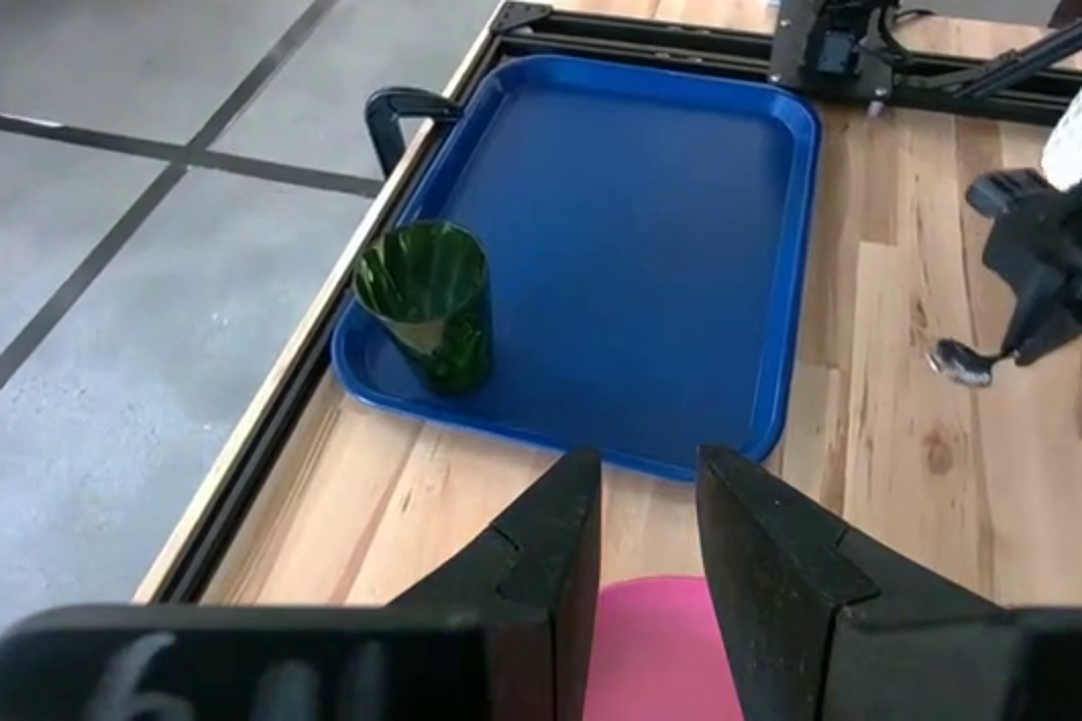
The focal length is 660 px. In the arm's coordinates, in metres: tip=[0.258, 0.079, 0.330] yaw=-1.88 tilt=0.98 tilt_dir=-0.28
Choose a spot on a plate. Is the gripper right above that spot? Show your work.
Plate: pixel (651, 640)
Spot straight below the gripper: below the picture
Error right in the picture ≈ 0.005 m
Error up in the picture ≈ 0.046 m
Picture right, in the arm's axes = (cos(yaw), sin(yaw)) = (cos(-1.88), sin(-1.88)) = (-0.304, -0.953)
Picture up, in the arm's axes = (-sin(yaw), cos(yaw)) = (0.953, -0.304)
Move = error right × picture right + error up × picture up = 0.005 × (-0.304, -0.953) + 0.046 × (0.953, -0.304) = (0.042, -0.019) m
Target = tip + move = (0.258, 0.079) + (0.042, -0.019) = (0.300, 0.060) m
Distance to move = √(0.042² + (-0.019)²) = 0.046 m
Lined up (within 0.02 m)? 0.046 ≥ 0.02, so no
